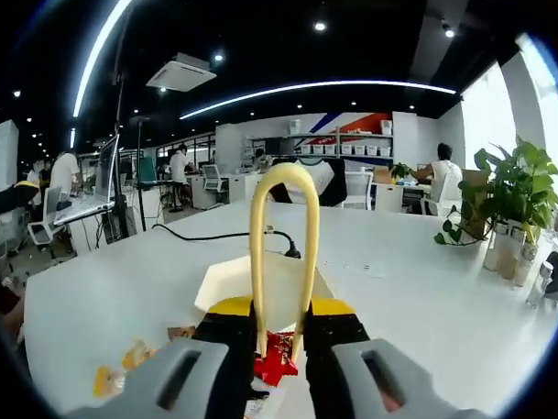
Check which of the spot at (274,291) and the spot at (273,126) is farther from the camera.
the spot at (273,126)
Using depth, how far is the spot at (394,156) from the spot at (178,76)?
4.77 meters
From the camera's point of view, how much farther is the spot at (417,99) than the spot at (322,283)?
2.91 meters
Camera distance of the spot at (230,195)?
3.52 meters
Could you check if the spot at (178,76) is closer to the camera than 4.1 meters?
yes
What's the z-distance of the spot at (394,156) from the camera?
3.90 meters
